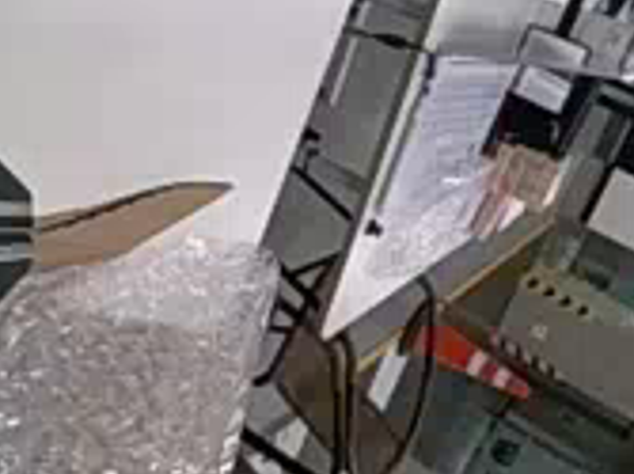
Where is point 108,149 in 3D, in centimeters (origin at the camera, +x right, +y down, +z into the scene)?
(-10.7, -4.5, 42.8)

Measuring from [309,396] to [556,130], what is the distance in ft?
3.206

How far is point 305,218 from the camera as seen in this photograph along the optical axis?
9.703 feet

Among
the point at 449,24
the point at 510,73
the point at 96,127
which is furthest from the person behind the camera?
the point at 510,73

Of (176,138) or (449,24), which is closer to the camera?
(176,138)

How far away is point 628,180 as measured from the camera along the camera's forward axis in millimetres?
10167

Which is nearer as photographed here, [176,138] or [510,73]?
[176,138]

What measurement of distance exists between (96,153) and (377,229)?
0.745 m

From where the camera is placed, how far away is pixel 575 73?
54.77 inches

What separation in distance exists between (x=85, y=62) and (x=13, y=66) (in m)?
0.040

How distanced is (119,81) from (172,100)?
0.146 feet

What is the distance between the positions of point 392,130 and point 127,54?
26.94 inches

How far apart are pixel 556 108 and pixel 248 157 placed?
971 millimetres

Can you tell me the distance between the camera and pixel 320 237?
3111 mm

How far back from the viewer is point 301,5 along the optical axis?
1.663 feet

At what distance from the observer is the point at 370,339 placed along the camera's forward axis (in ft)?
15.228

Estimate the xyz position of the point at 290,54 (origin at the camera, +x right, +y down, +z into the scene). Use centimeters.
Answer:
(-1.6, -11.6, 52.4)

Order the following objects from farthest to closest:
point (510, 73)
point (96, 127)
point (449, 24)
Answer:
point (510, 73) → point (449, 24) → point (96, 127)

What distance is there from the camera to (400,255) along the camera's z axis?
1.324 m

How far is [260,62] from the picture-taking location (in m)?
0.500

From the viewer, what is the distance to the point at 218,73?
0.473 meters

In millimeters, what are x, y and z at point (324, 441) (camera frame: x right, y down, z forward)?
(21, 505, 2027)
